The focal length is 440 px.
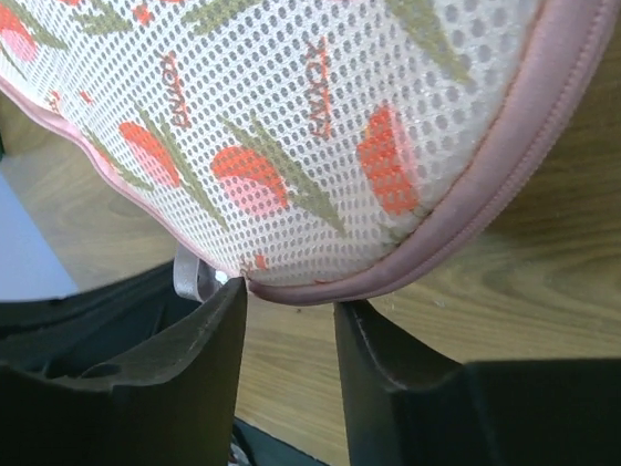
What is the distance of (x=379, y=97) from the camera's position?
0.299 ft

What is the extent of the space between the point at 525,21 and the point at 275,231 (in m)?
0.081

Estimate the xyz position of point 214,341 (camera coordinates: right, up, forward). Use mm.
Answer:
(-22, -24, 97)

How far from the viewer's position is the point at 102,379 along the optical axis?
6.7cm

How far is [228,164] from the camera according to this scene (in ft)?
0.413

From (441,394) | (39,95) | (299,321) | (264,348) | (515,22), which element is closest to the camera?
(441,394)

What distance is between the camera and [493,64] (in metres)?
0.075

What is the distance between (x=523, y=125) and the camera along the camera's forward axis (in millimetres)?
78

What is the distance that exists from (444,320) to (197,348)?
11.7 centimetres

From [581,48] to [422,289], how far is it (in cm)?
11.7

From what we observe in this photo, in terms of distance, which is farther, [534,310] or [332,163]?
[534,310]

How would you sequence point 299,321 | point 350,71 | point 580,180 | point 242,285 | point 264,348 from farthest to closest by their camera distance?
point 264,348
point 299,321
point 242,285
point 580,180
point 350,71

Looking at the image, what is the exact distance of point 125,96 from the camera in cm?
14.0

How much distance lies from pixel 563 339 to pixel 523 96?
0.101m

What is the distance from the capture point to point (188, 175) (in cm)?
14.0

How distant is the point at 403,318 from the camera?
0.627ft

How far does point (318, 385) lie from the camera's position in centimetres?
28.2

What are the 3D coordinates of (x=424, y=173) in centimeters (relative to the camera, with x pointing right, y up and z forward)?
(2.4, 1.3, 9.1)

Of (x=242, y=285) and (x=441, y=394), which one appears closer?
(x=441, y=394)

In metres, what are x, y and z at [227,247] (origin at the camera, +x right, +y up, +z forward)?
(-0.028, -0.005, 0.148)

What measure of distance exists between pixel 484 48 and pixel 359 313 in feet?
0.209

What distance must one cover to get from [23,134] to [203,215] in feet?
1.295

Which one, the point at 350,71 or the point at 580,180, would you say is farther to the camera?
the point at 580,180
